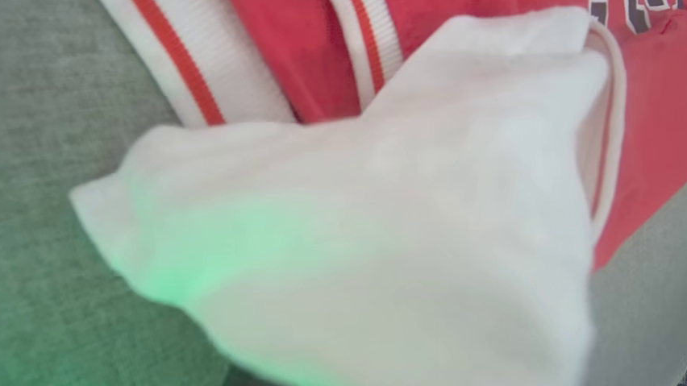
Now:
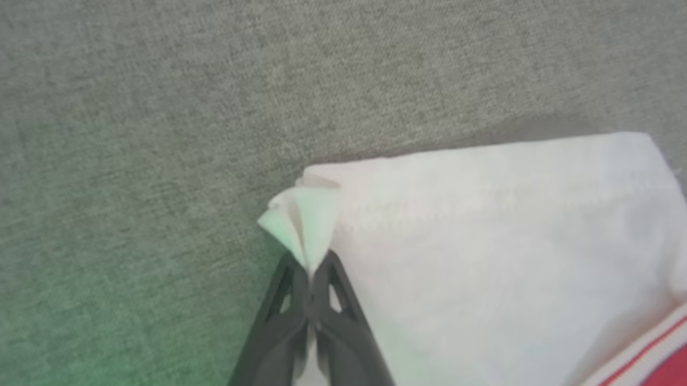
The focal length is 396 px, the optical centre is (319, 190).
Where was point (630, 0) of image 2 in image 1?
out of view
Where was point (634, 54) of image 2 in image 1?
out of view
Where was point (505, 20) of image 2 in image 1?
out of view
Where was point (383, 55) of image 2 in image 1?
out of view
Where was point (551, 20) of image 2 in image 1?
out of view
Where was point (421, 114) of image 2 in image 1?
out of view
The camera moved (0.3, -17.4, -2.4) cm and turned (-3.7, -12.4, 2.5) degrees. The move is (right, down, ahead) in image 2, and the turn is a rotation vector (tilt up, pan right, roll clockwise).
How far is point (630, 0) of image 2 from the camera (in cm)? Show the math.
Match in image 1: out of view, so can't triangulate
Estimated depth ≈ 15.0 cm
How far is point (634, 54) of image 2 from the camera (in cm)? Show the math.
Match in image 1: out of view, so can't triangulate
Estimated depth ≈ 14.7 cm
